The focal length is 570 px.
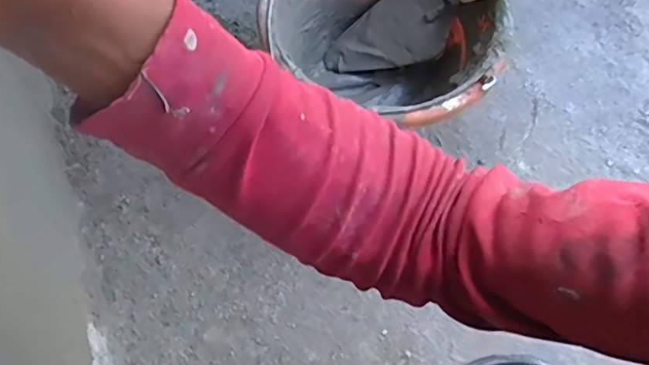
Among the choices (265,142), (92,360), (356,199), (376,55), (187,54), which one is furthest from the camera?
(376,55)

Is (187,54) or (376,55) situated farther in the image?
(376,55)

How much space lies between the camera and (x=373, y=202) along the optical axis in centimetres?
28.5

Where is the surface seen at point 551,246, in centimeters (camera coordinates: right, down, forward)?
(10.0, 2.8, 25.5)

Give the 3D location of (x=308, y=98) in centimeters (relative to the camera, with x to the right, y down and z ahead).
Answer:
(-0.8, -4.0, 26.5)

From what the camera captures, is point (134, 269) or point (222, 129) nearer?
point (222, 129)

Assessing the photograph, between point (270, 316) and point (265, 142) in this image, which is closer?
point (265, 142)

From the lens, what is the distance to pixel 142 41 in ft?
0.678

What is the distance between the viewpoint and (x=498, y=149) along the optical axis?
2.276ft

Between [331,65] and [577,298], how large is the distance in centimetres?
50.9

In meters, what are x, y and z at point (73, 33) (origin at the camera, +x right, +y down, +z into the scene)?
(-0.089, -0.053, 0.195)

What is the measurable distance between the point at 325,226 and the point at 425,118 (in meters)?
0.268

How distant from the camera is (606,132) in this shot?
2.329 feet

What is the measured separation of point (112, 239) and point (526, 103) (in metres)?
0.524

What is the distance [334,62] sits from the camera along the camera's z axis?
0.704 metres

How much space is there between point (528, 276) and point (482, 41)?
370mm

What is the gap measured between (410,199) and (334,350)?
348 mm

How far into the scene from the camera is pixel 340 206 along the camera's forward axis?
28.0 centimetres

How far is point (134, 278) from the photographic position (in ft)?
1.985

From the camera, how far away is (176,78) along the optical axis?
21.6cm

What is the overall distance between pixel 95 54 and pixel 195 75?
0.037m

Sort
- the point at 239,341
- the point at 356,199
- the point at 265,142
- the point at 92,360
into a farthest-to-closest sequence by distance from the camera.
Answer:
the point at 239,341
the point at 92,360
the point at 356,199
the point at 265,142

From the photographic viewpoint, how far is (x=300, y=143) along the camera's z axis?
0.845 ft
